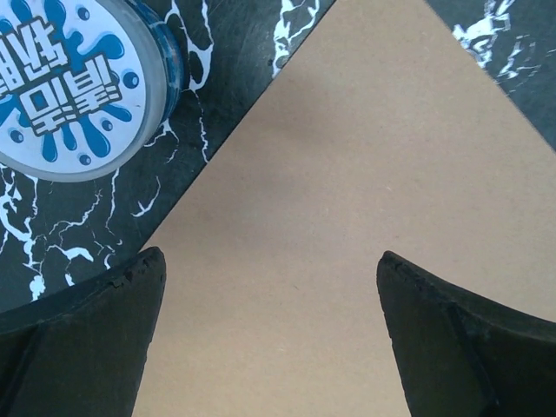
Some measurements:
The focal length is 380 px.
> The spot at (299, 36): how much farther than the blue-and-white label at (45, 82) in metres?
0.064
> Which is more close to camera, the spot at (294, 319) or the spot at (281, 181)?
spot at (281, 181)
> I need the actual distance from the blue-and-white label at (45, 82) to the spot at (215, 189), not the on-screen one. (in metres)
0.102
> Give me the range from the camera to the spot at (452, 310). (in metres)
0.087
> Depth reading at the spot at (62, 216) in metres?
0.203
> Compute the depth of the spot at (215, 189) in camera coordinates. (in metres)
0.204
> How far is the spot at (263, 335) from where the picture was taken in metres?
0.249
